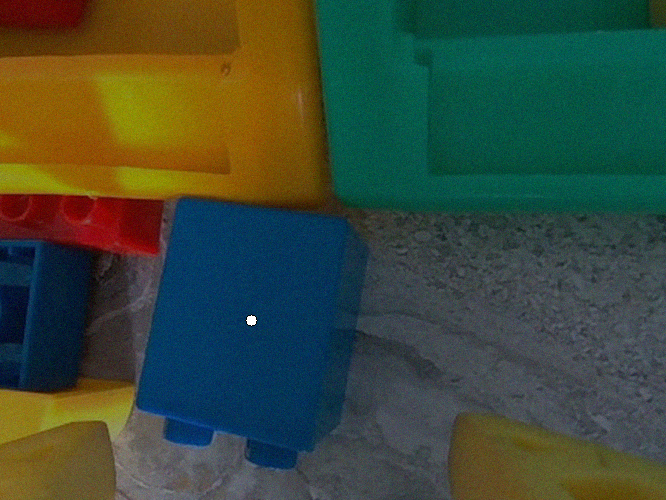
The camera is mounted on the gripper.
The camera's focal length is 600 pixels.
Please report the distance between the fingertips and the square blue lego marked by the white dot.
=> Distance from the claw tips to the square blue lego marked by the white dot is estimated at 2.1 centimetres.
